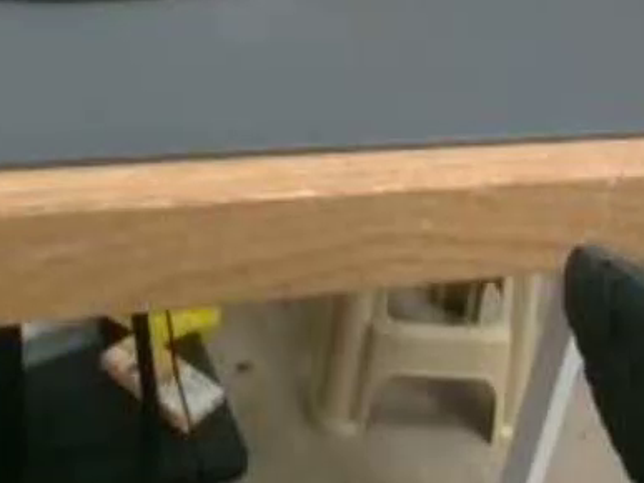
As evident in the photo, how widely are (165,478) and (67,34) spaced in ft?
3.31

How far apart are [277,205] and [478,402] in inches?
57.10

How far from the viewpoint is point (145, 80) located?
243 millimetres

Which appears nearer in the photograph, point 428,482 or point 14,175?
point 14,175

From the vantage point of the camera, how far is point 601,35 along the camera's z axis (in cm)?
35.2

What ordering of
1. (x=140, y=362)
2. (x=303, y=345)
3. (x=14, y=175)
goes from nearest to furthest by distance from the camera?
(x=14, y=175) → (x=140, y=362) → (x=303, y=345)

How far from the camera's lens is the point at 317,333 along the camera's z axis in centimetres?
155.2

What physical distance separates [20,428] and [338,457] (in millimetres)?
538

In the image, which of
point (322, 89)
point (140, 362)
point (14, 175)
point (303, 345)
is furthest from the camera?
point (303, 345)

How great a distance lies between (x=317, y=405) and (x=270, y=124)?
1278 millimetres

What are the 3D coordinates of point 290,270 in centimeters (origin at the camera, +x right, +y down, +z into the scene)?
(-0.9, 0.6, 22.2)

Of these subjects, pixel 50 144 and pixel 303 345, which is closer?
pixel 50 144

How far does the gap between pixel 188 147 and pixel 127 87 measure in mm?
35

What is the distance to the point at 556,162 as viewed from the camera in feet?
0.84

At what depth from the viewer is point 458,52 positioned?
0.31 m

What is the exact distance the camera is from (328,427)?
4.787 ft

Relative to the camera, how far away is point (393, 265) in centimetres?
23.4

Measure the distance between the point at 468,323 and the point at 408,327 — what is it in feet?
0.38

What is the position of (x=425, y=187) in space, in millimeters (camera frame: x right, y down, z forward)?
(27, -11, 229)

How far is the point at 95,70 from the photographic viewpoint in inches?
9.60

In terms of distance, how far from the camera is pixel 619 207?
0.868 feet

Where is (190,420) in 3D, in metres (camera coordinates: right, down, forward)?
(-0.205, 0.209, 1.240)

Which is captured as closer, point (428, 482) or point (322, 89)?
point (322, 89)
